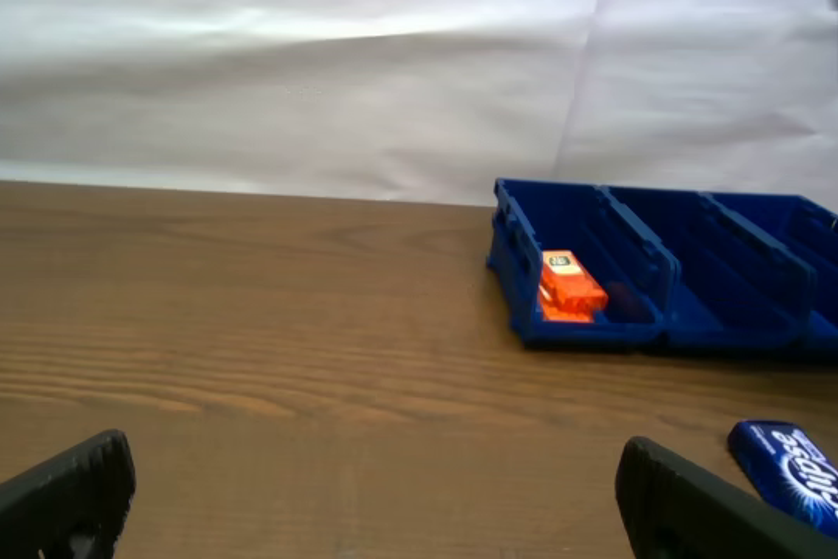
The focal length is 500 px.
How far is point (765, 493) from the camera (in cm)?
28.1
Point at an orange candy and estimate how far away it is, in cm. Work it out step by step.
Location: (570, 288)
Edge pixels: (539, 286), (601, 286)
Apparent size = 601 - 539 = 62 px
True size ≈ 4.6 cm
Depth = focal length · true size / apparent size = 500 · 4.6 / 62 = 37.1 cm
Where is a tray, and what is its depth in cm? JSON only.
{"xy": [655, 280], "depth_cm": 36.5}
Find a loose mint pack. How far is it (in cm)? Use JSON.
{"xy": [795, 472], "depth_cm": 27.3}
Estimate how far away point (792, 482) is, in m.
0.269
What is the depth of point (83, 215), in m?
0.546
